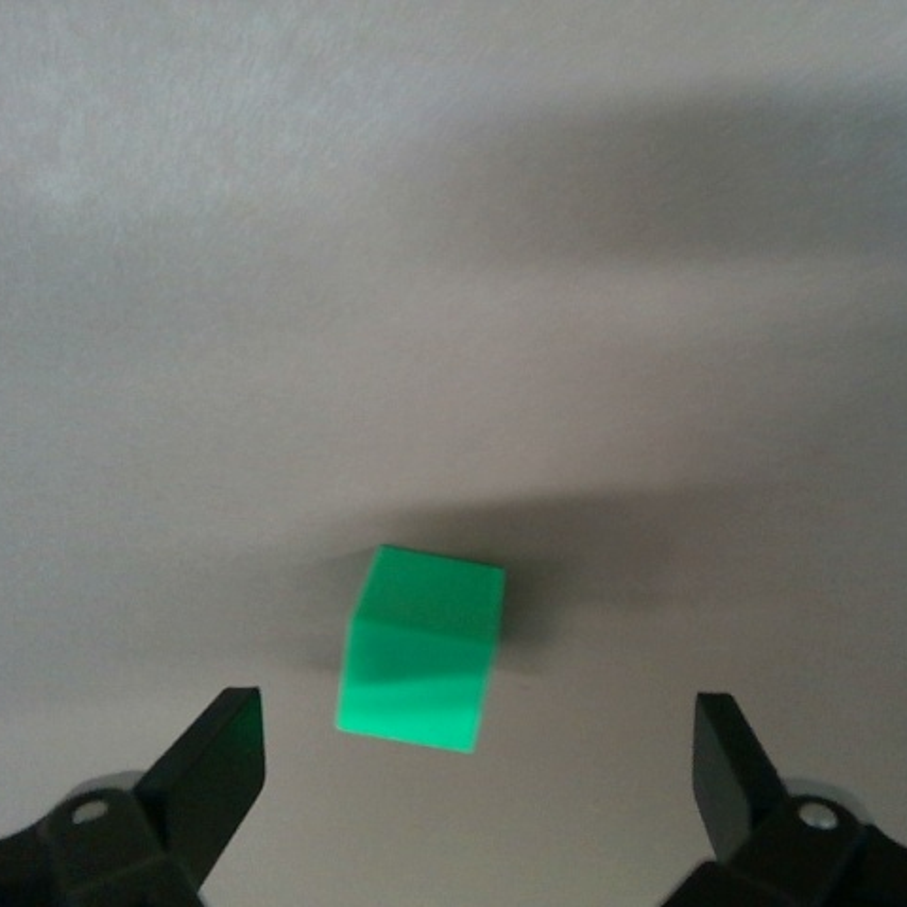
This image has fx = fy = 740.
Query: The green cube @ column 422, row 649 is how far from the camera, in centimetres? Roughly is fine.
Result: Around 17 cm
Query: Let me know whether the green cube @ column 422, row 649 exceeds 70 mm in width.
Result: No
